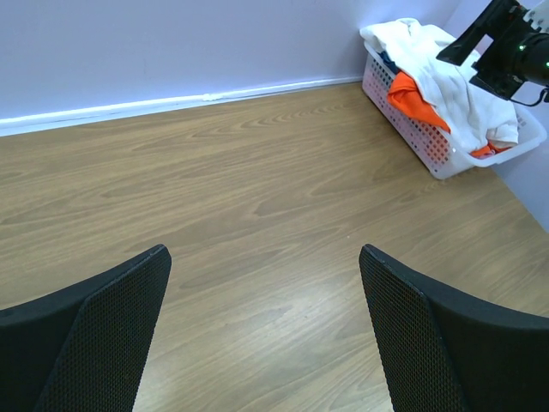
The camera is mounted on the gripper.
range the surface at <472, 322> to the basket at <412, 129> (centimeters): 65
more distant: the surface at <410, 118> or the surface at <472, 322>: surface at <410, 118>
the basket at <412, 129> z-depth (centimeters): 65
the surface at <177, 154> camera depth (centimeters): 54
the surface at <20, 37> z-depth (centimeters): 42
